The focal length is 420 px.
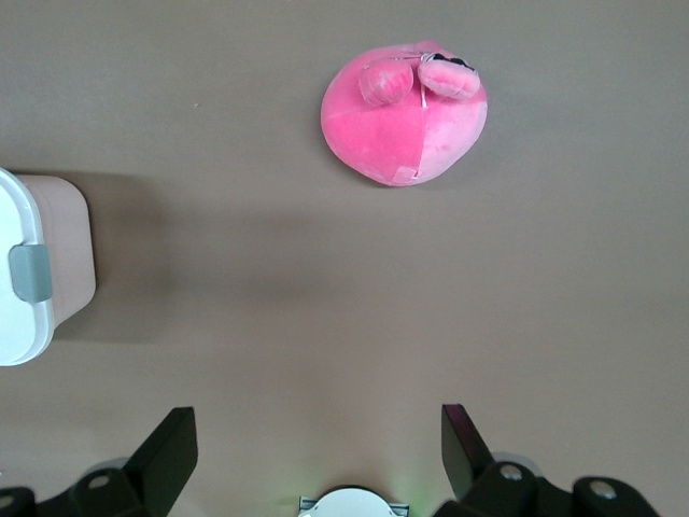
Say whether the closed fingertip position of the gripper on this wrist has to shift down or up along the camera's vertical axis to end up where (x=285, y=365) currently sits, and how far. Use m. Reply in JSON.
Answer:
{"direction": "down", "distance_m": 0.104}

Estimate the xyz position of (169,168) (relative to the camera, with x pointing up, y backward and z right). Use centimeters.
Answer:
(12.8, -57.8, -24.7)

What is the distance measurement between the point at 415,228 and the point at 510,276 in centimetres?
15.6

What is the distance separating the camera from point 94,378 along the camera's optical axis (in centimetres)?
66.6

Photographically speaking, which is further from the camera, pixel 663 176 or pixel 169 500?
pixel 663 176

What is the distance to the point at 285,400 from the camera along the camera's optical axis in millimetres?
664

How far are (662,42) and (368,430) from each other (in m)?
0.673

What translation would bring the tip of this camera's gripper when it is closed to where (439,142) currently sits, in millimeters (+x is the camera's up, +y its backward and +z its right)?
(183, -272, 108)

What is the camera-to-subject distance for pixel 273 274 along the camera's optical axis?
0.611m

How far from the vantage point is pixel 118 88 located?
55.3cm

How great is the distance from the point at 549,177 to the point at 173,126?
51.6 cm

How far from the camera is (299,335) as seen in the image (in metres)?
0.634

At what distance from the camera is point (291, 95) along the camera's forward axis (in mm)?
548

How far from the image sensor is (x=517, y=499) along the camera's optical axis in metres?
0.093

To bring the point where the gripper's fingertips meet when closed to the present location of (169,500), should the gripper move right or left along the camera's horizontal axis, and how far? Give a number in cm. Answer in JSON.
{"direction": "left", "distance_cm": 4.2}

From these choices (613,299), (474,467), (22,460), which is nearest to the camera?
(474,467)

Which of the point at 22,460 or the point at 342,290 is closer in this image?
the point at 342,290

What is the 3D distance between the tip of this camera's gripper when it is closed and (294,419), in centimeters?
55.0

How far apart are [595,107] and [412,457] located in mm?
585

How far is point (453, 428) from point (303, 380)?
0.548 m

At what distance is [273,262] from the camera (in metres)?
0.607

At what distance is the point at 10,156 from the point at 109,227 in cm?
16.3

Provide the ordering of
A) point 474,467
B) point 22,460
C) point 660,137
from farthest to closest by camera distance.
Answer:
point 22,460 → point 660,137 → point 474,467

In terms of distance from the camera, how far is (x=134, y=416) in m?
0.681

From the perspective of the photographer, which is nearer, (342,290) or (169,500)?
(169,500)

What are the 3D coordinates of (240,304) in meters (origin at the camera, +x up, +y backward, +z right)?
(-0.066, -0.625, -0.160)

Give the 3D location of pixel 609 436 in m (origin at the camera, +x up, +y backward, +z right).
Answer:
(-0.283, -0.661, 0.421)
